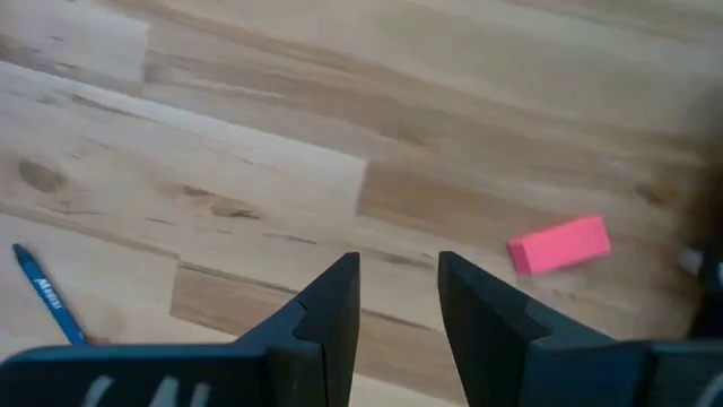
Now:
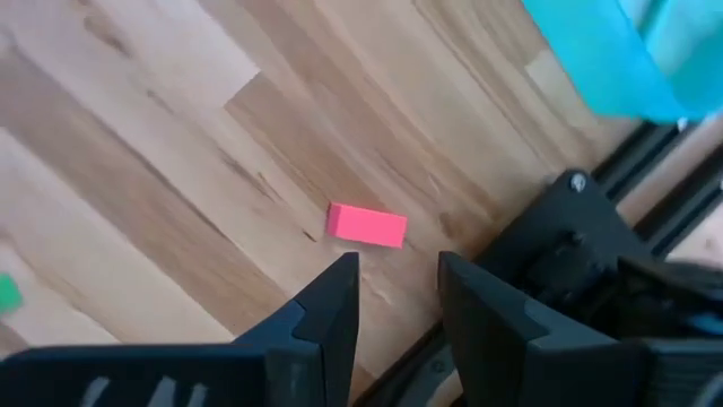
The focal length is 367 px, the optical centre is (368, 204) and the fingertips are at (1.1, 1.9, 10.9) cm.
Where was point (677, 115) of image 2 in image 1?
out of view
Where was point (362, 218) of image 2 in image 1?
[550, 241]
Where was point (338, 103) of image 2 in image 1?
[459, 143]
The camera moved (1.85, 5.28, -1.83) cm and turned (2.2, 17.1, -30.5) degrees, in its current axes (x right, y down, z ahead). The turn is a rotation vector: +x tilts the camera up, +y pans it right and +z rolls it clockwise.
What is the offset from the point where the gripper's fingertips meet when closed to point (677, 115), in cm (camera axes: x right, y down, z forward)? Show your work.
Match in image 1: out of view, so can't triangulate
Depth: about 24.2 cm
Right of the camera: about 20.7 cm
Down from the camera: about -6.0 cm
Offset = (right, down, depth) - fingertips = (20.7, -6.0, 24.2) - (1.1, 1.9, 10.9) = (19.6, -7.9, 13.3) cm
Between the fingers? no
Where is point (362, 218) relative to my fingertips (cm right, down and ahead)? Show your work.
Match in image 1: (550, 241)
Lens distortion: small
With the camera's turn undone = (550, 241) rotated by (-2.2, -17.1, 30.5) degrees = (391, 305)
Parallax in y = 305 - 218 = 87 px
Pixels from centre = 305 - 204 = 101 px
Depth = (focal length * move down - pixels from centre * move ahead) / parallax = (367 * 5.28 - 101 * (-1.83)) / 87 = (1937.76 - (-184.83)) / 87 = 2122.59 / 87 = 24.4 cm
Right of the camera = (x - centre x) * depth / focal length = (362 - 368) * 24.4 / 367 = -0.4 cm
Down from the camera = (y - centre y) * depth / focal length = (218 - 204) * 24.4 / 367 = 0.9 cm
Offset = (right, down, depth) - fingertips = (-0.4, 0.9, 24.4) - (1.1, 1.9, 10.9) = (-1.5, -1.0, 13.5) cm
Between the fingers? no
